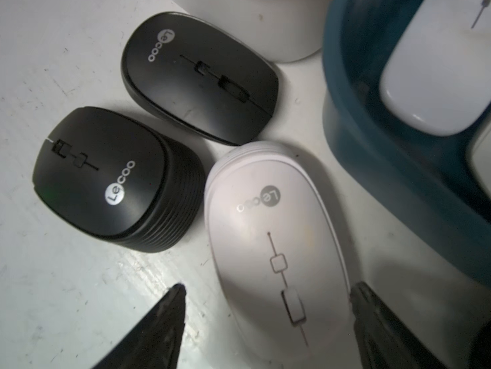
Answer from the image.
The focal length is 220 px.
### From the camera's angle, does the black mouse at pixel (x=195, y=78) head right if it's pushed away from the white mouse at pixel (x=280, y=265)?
No.

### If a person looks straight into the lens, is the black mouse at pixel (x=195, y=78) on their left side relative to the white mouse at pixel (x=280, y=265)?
No.

